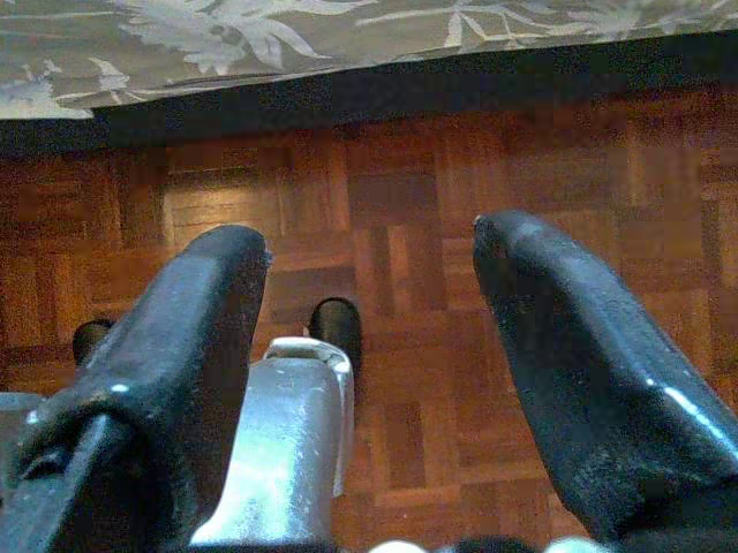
The distance between the lens and point 62,206 is 26.3 in.
The distance from point 565,355 to point 635,21 is 20.5 in.
Measured from the camera, point 552,192 is 26.6 in away.
When point 635,21 and point 565,355 are compared by camera distance, the farther is point 635,21.
Relative to the camera, point 166,317 sits at a depth of 2.4 in.
In this image, the depth of point 458,384 is roughly 26.5 in.
The camera is separated from point 97,331 by 25.0 in.
